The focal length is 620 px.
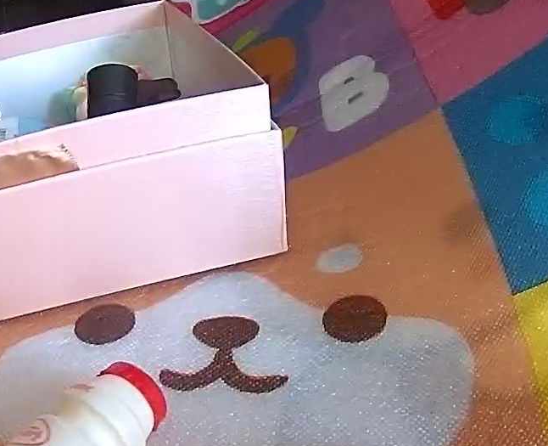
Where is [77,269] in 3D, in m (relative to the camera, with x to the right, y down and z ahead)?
(-0.069, 0.016, 0.216)

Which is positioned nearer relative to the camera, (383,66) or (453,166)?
(453,166)

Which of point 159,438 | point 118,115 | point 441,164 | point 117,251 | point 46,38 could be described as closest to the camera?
point 159,438

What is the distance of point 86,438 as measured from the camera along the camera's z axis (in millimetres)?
137

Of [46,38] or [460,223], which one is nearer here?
[460,223]

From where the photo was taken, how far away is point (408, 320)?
200 millimetres

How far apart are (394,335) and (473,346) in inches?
1.03

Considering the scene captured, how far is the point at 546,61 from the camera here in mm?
228

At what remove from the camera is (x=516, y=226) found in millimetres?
203

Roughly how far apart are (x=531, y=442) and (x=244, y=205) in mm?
126

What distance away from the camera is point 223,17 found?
458 mm

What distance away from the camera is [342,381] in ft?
0.603

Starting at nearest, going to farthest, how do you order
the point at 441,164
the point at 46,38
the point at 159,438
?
1. the point at 159,438
2. the point at 441,164
3. the point at 46,38

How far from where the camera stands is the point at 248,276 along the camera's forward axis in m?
0.233

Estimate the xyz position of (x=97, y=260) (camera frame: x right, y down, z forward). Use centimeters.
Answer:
(-6.2, 1.2, 21.6)

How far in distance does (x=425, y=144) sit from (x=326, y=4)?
0.494ft

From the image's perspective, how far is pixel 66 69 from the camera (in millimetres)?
361

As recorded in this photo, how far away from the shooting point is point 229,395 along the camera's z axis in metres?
0.182

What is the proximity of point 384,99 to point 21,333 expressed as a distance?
18.4 cm

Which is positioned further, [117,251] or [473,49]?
[473,49]

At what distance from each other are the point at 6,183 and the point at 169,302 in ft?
0.235

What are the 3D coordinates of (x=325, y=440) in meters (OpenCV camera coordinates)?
(0.015, 0.059, 0.166)

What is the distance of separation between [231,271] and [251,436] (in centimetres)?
8.0
